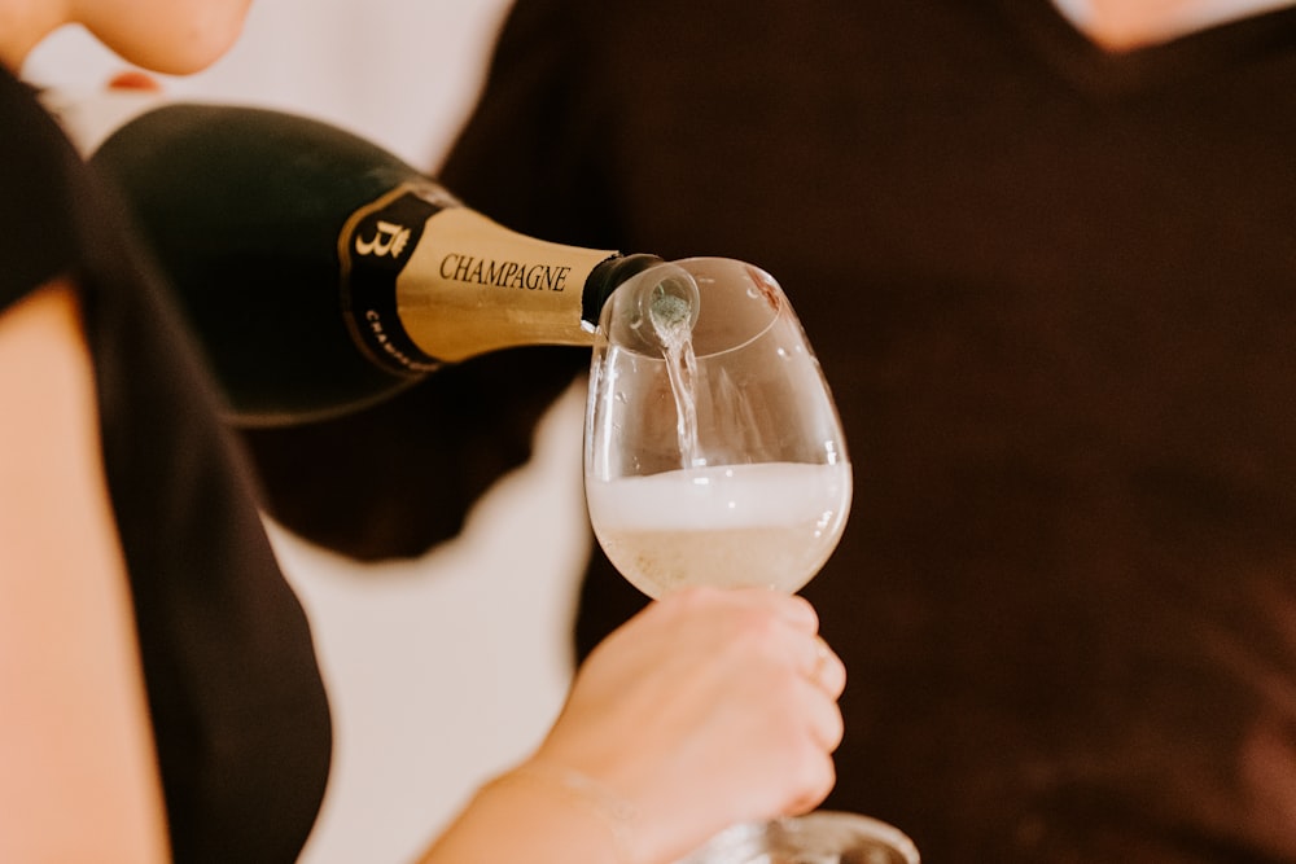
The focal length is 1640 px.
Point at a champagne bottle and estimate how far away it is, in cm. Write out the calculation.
Location: (336, 259)
Endpoints: (91, 158), (592, 337)
Span in the image = sqrt((592 - 91)**2 + (337 - 158)**2) = 532 px
Actual span ~ 19.3 cm
Distance from the camera = focal length * actual span / span in the image = 1640 * 19.3 / 532 = 59.5 cm
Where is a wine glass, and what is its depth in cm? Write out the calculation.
Location: (712, 434)
Endpoints: (681, 261), (740, 584)
Span in the image = sqrt((740 - 681)**2 + (584 - 261)**2) = 328 px
Actual span ~ 9.5 cm
Distance from the camera = focal length * actual span / span in the image = 1640 * 9.5 / 328 = 47.5 cm
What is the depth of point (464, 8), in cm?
67.2
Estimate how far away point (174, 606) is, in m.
0.408
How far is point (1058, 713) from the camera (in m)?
0.684
